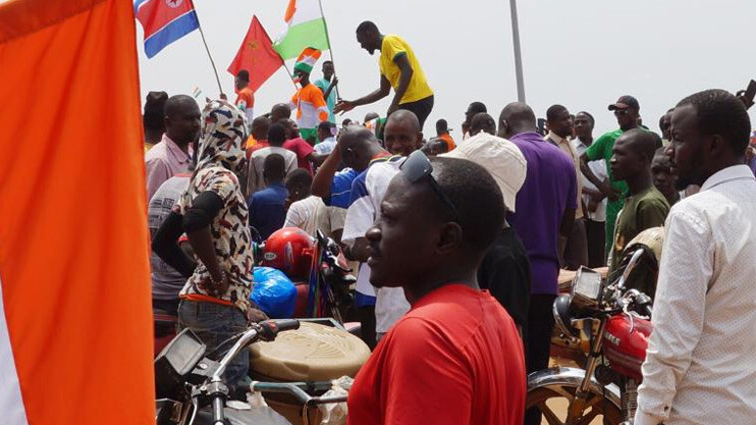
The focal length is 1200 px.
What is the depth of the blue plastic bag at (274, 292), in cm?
777.0
